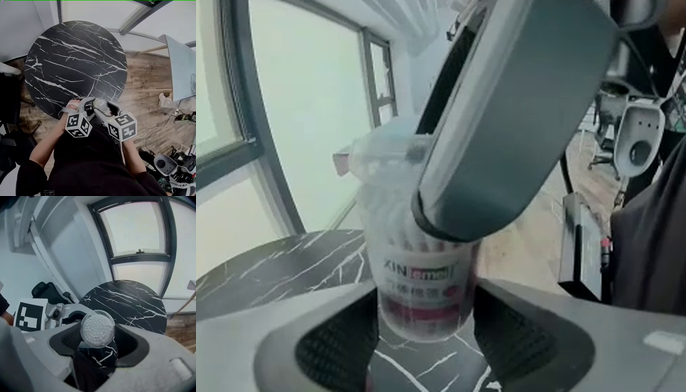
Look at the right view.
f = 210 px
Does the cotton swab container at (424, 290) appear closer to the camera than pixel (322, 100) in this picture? yes
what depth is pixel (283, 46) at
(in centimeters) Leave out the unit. 86.0
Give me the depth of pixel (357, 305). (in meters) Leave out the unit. 0.085
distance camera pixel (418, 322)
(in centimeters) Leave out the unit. 9.6
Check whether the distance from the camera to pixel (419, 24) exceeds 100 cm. yes
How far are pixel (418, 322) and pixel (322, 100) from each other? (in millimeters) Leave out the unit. 1704
